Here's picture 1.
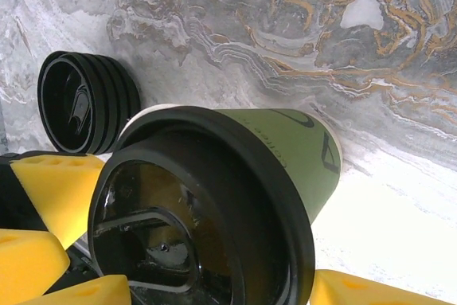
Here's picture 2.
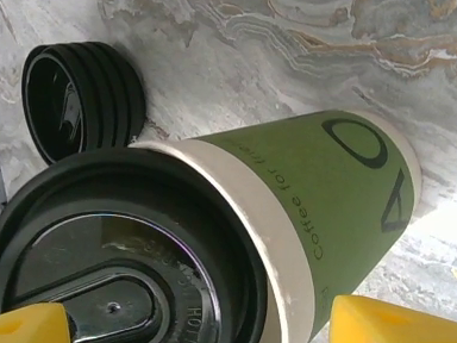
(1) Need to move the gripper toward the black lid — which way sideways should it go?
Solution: left
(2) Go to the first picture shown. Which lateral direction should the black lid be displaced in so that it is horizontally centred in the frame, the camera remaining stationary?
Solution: right
